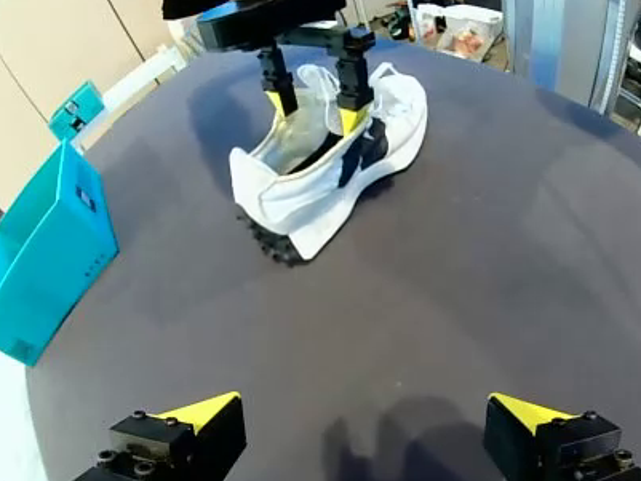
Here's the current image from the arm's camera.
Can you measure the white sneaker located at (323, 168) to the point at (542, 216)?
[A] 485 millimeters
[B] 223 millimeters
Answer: B
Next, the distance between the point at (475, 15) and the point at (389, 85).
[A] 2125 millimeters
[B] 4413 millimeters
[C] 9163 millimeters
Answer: A
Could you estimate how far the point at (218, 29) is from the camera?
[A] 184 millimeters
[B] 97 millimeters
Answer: A
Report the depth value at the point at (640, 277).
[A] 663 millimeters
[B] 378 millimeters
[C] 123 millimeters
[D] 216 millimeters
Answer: D
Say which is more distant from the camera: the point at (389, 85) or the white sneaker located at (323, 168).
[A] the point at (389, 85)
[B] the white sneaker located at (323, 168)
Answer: A
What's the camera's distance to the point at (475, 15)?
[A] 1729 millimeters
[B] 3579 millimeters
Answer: A
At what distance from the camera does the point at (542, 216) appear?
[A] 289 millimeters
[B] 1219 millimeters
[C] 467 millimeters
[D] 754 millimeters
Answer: A
